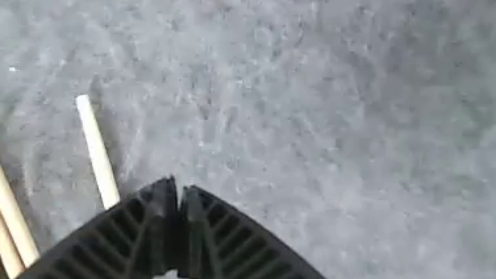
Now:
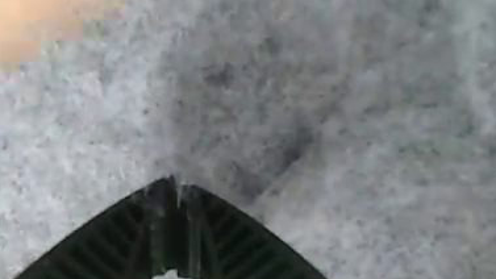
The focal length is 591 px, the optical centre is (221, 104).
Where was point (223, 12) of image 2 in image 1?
out of view
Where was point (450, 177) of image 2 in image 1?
out of view
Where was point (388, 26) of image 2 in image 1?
out of view
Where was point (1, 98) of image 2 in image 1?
out of view
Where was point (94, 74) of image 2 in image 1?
out of view
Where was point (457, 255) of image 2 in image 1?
out of view
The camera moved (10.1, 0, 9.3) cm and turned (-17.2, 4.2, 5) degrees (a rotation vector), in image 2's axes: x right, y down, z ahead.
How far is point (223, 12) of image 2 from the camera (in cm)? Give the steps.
Match in image 1: out of view, so can't triangulate
Estimated depth ≈ 11.4 cm
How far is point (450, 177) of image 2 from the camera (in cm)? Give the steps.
Match in image 1: out of view, so can't triangulate
Estimated depth ≈ 12.4 cm
